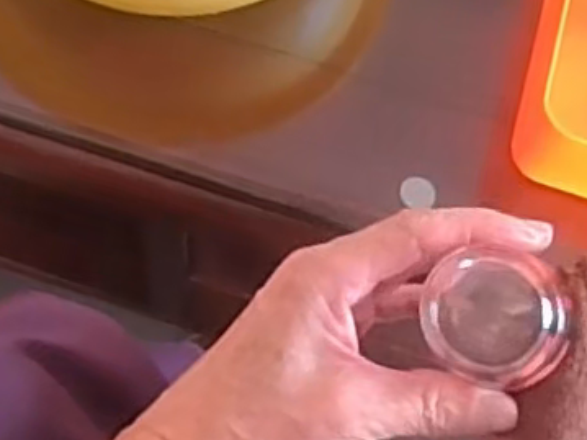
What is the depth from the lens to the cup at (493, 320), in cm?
35.1
